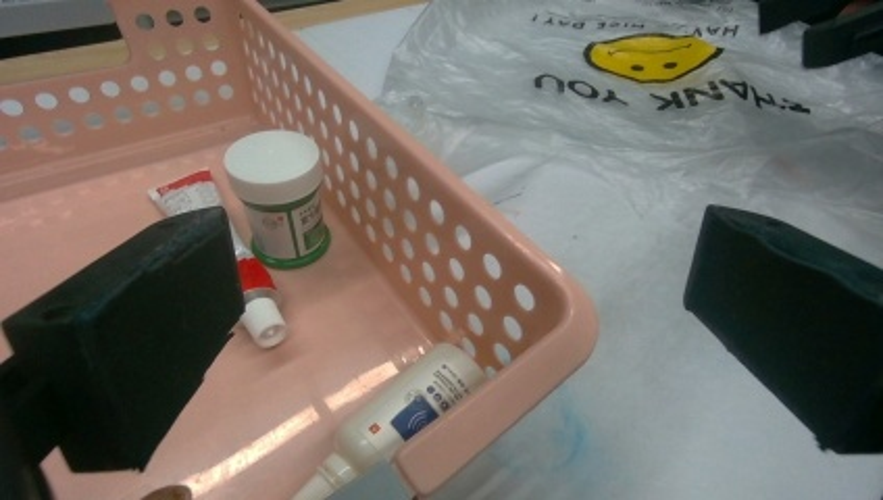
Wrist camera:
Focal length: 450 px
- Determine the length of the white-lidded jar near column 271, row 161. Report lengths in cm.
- 6 centimeters.
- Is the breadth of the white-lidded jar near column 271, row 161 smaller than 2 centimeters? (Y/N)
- N.
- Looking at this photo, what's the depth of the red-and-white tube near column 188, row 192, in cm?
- 24 centimeters.
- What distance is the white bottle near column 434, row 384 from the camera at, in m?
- 0.15 meters.
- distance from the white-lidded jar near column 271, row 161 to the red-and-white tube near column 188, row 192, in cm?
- 8 centimeters.
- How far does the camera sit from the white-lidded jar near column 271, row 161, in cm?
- 19 centimeters.
